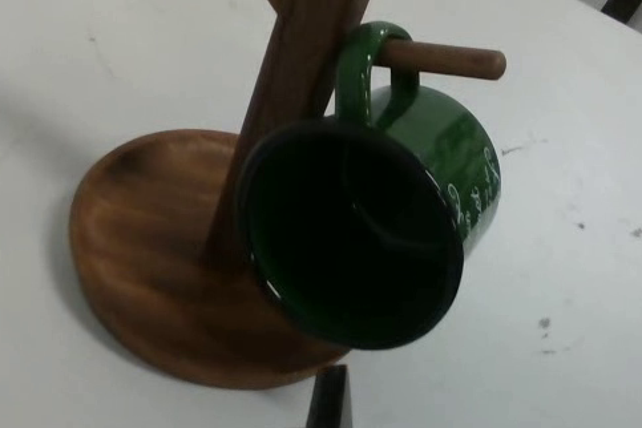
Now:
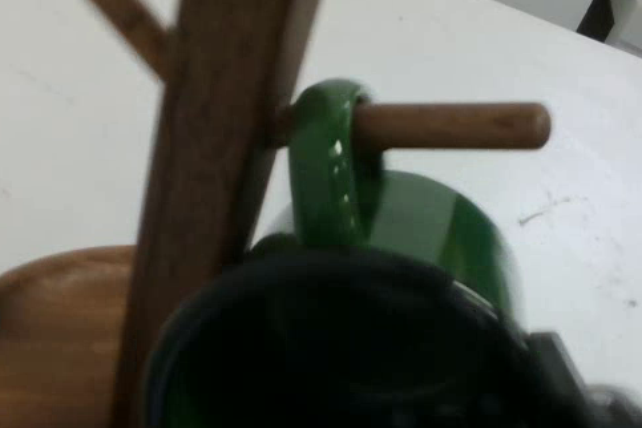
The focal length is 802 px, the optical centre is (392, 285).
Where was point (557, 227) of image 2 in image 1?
[533, 161]
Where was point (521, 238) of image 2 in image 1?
[501, 164]
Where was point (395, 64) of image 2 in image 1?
[422, 12]
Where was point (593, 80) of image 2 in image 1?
[592, 47]
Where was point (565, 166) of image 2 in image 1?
[551, 114]
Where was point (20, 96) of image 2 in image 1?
[125, 1]
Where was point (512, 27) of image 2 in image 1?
out of view
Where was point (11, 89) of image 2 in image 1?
out of view
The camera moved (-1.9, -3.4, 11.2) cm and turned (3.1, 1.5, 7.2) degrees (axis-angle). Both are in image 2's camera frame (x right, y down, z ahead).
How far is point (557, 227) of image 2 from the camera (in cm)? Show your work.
Match in image 1: (533, 161)
Lens distortion: small
Corrected for the turn = (533, 161) rotated by (-3.1, -1.5, -7.2) degrees = (497, 190)
Parallax in x = 497 - 557 = -60 px
Pixels from centre = 497 - 392 = 105 px
Depth = (focal length * move right - pixels from centre * move ahead) / parallax = (802 * (-1.9) - 105 * 11.2) / (-60) = (-1523.8 - 1176) / (-60) = -2699.8 / (-60) = 45.0 cm
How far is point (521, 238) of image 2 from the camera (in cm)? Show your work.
Match in image 1: (501, 164)
Lens distortion: small
Corrected for the turn = (501, 164) rotated by (-3.1, -1.5, -7.2) degrees = (466, 197)
Parallax in x = 466 - 521 = -55 px
Pixels from centre = 466 - 392 = 74 px
Depth = (focal length * move right - pixels from centre * move ahead) / parallax = (802 * (-1.9) - 74 * 11.2) / (-55) = (-1523.8 - 828.8) / (-55) = -2352.6 / (-55) = 42.8 cm
